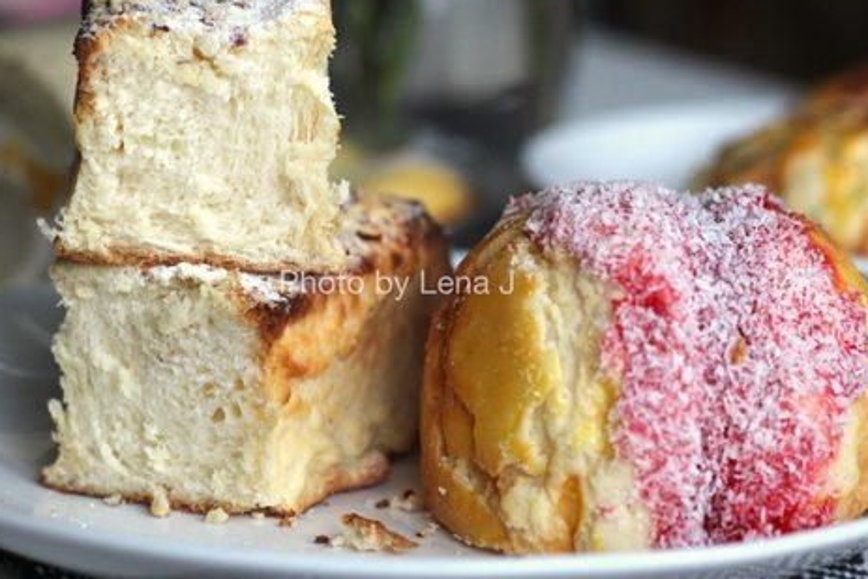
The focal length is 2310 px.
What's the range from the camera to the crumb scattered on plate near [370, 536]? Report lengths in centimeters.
48.4
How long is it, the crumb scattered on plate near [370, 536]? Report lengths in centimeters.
1.6
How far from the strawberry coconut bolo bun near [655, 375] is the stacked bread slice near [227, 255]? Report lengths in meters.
0.098
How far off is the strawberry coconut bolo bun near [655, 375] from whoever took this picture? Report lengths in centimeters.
46.0
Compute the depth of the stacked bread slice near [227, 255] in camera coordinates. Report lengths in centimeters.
49.4
